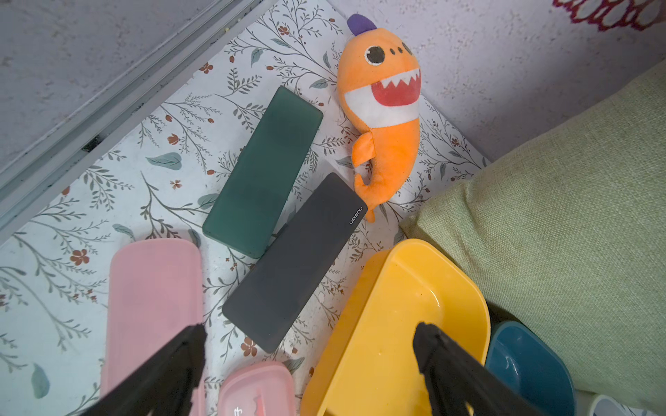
Identify whether the orange plush toy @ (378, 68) is left or right of the gripper in the image.
I'd say right.
gripper to the green case @ (246, 211): go left or go right?
From what I can see, left.
From fingertips to the black case @ (264, 305), what's the distance (centimetres)?
The fingertips are 15.8cm from the black case @ (264, 305).
